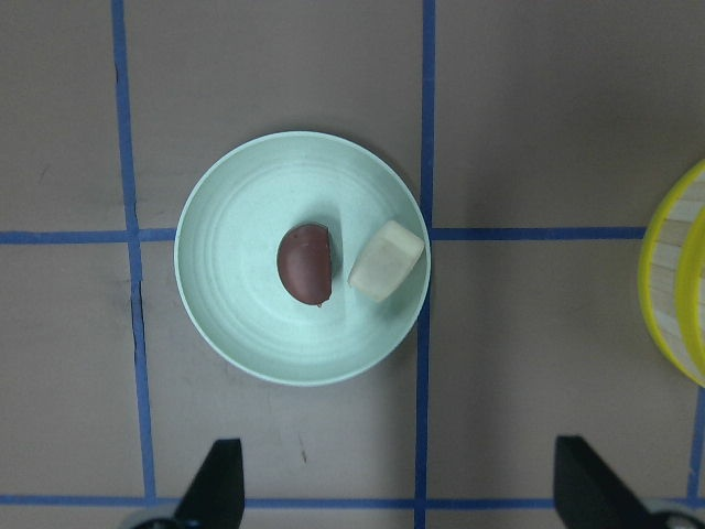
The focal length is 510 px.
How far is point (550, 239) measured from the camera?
16.42 inches

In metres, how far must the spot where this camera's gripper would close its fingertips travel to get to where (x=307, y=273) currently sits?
0.228

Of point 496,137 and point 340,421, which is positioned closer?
point 496,137

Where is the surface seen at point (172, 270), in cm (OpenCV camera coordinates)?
(-15.4, 0.6, 42.5)

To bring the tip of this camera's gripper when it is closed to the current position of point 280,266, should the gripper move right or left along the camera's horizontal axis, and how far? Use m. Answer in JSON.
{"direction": "left", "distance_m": 0.070}

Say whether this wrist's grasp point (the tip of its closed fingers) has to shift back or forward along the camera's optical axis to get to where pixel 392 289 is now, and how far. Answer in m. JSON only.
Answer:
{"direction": "forward", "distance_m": 0.222}

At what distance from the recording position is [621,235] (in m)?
0.416

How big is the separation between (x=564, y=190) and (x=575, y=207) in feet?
0.056

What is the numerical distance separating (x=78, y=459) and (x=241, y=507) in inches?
15.26

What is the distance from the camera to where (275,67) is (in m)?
0.399

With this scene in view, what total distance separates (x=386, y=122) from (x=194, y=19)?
16.9 cm

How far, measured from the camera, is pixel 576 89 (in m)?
0.399

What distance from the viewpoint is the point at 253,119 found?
0.405 metres

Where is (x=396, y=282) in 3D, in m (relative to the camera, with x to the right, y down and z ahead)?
(0.029, 0.014, 0.378)

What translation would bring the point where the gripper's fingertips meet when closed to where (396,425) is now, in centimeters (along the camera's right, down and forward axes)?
(2.2, 8.3, 28.3)

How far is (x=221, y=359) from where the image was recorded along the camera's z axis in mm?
436

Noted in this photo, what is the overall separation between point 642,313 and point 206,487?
0.410 metres

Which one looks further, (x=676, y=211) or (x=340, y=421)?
(x=340, y=421)

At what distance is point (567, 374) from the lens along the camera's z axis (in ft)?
1.425

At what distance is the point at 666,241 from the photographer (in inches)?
15.28

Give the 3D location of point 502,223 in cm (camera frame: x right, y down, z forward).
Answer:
(11.9, -3.3, 41.6)

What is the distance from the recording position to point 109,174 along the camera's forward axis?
413mm

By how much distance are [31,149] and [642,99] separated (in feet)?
1.609

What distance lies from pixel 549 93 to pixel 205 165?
0.915ft
